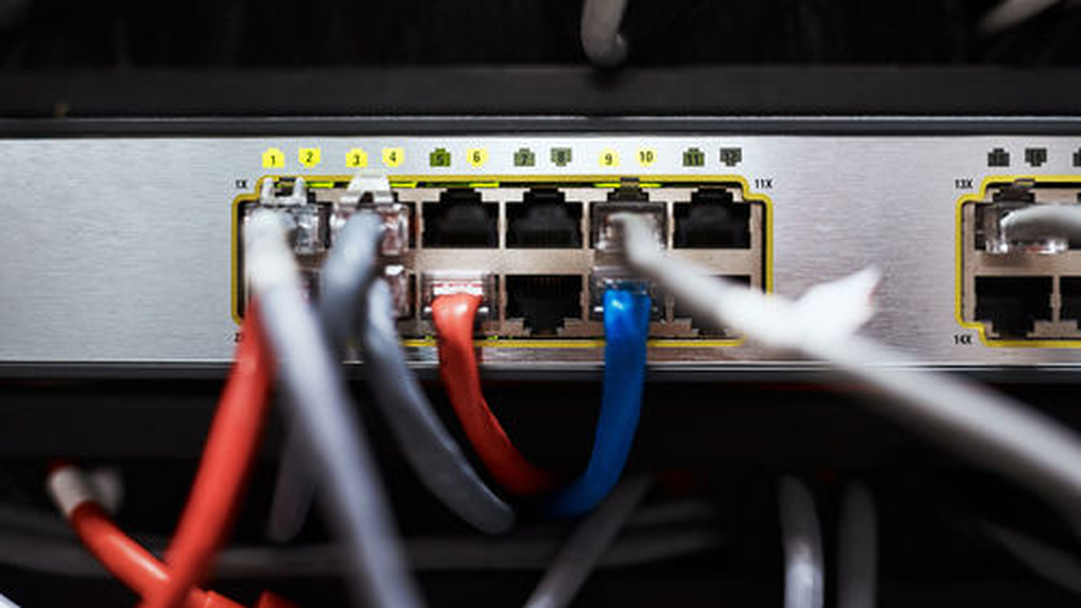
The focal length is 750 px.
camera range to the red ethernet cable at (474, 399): 11.6cm
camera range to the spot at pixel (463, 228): 13.3cm
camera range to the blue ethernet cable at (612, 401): 11.6cm
